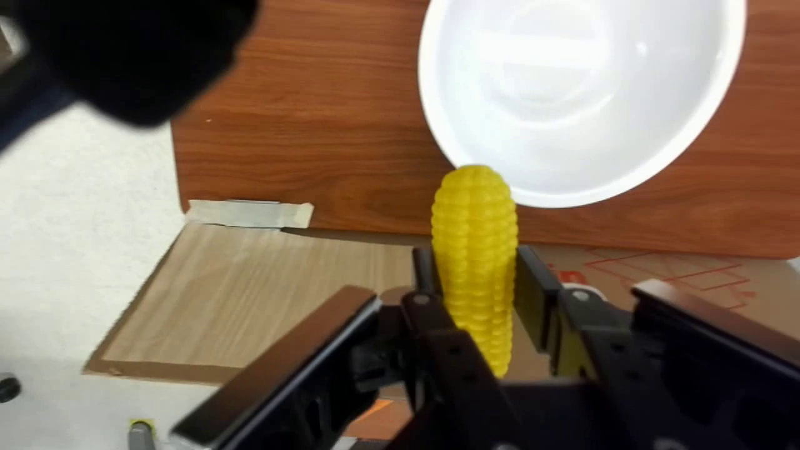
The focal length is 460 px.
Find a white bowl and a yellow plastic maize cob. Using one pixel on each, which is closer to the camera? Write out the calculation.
White bowl: pixel (573, 86), depth ≈ 38.6 cm
Yellow plastic maize cob: pixel (473, 222), depth ≈ 16.0 cm
Depths: 16.0 < 38.6
Closer: yellow plastic maize cob
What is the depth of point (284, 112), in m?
0.41
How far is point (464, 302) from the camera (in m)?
0.16
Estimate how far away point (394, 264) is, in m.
0.42
